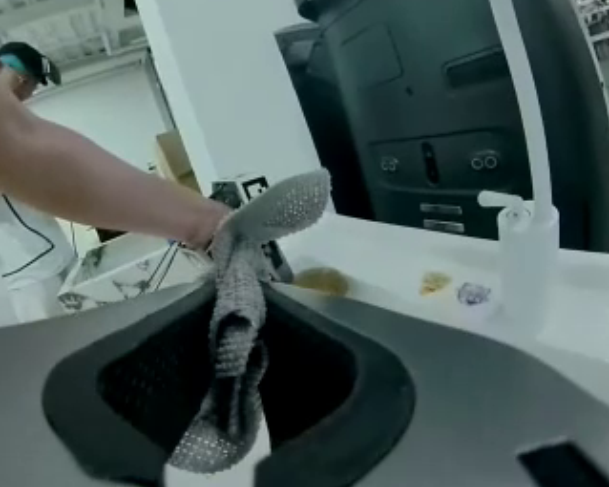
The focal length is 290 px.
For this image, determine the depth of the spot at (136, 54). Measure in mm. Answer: roughly 2486 millimeters
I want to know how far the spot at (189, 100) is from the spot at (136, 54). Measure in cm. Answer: roughly 325.6 centimeters
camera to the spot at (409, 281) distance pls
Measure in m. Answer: roughly 0.421 meters
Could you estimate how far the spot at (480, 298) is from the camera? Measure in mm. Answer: roughly 341 millimeters
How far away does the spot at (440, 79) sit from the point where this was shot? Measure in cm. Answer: roughly 46.2 centimeters
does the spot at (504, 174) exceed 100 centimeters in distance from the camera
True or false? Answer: false
